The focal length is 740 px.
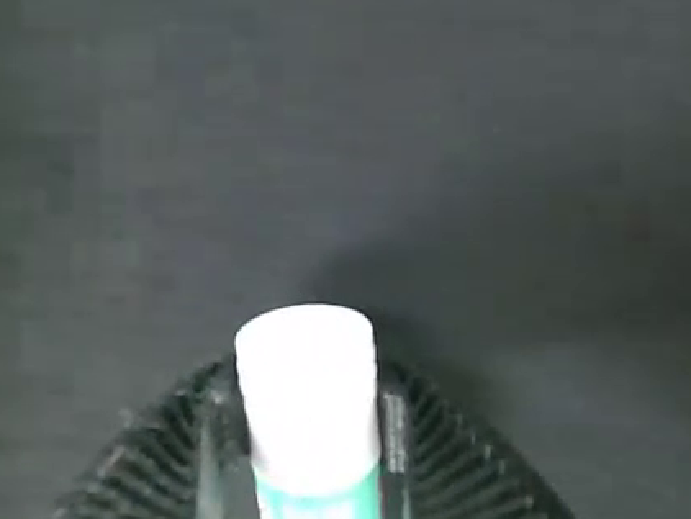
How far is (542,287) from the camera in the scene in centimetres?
12.9

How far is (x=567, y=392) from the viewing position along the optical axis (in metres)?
0.138

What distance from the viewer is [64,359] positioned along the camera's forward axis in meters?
0.143

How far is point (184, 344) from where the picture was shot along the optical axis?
0.140 m

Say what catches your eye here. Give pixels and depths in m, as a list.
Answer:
- white-capped pen (315, 508): 0.121 m

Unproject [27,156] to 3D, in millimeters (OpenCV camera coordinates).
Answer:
(-53, -17, 125)

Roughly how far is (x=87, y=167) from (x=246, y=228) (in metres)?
0.028

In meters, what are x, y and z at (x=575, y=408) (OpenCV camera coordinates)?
(0.044, 0.028, 0.140)

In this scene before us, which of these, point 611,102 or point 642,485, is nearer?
point 611,102

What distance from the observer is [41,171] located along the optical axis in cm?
12.6

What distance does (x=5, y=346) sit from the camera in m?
0.143

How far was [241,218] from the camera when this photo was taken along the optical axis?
12.8 centimetres

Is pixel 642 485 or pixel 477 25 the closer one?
pixel 477 25

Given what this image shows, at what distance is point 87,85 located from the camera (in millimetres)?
119

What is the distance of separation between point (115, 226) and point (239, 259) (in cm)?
2.2

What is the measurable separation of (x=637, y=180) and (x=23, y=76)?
99 millimetres

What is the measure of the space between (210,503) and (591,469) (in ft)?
0.263
